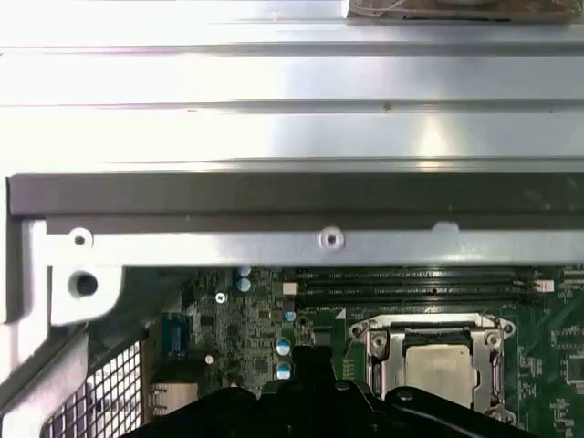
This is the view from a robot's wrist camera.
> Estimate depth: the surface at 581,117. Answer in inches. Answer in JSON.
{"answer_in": 10.0}
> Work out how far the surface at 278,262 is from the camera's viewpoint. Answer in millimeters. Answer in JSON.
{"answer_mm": 72}
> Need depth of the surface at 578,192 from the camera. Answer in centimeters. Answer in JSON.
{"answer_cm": 7.1}
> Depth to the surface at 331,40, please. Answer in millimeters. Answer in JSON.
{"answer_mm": 249}
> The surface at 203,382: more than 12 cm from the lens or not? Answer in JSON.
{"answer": true}
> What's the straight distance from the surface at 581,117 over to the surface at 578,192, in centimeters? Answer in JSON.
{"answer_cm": 24.7}
